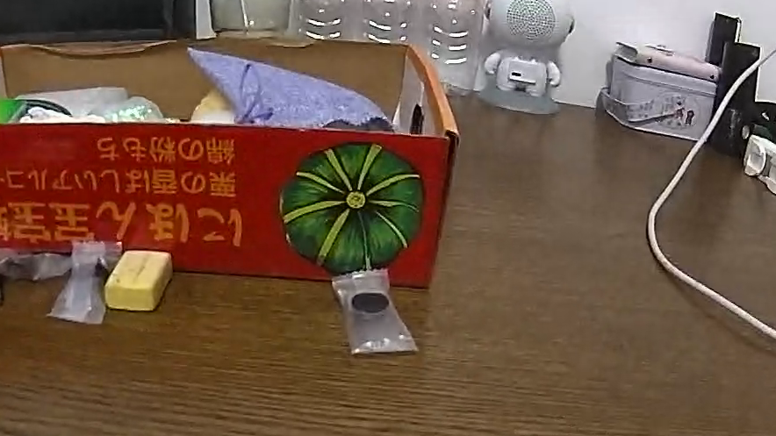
Q: Pulling a string tight with the yellow block @ 140,280 as the anchor and the dark disc as the far end, which way does it stretch in the image, right or left?
A: Right
Q: From the camera's view, can you rule out the yellow block @ 140,280 being to the left of the dark disc?
A: No
